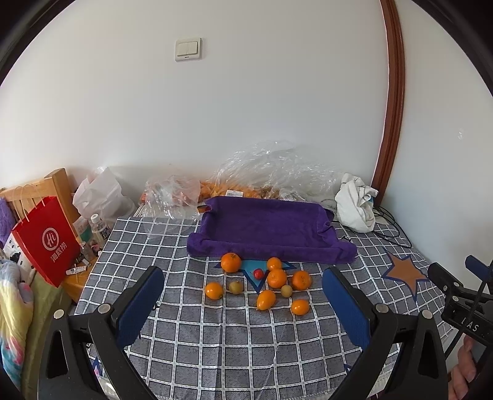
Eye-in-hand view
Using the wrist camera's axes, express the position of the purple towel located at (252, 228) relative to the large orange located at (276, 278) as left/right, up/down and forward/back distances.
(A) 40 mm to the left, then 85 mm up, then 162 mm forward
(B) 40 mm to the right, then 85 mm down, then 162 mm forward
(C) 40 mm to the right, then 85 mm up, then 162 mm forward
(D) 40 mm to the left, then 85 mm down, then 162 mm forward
(A) 40 mm to the left, then 85 mm up, then 162 mm forward
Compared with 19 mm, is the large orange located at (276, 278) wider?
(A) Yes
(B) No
(A) Yes
